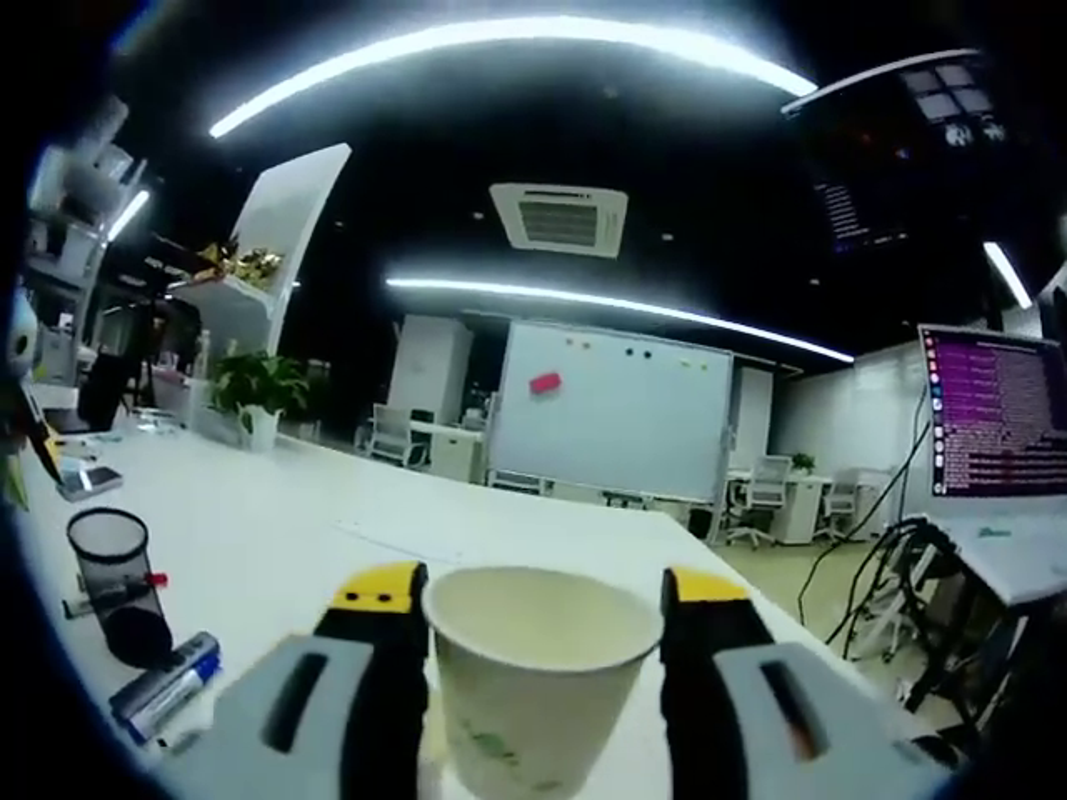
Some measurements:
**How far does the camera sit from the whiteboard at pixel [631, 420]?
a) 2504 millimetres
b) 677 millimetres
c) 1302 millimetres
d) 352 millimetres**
c

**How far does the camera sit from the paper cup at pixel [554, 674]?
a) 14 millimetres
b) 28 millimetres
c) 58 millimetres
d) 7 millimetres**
c

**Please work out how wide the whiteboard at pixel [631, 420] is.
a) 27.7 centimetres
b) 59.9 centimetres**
b

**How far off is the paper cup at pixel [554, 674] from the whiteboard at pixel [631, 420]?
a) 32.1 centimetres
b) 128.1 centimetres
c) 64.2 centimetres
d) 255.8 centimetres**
b

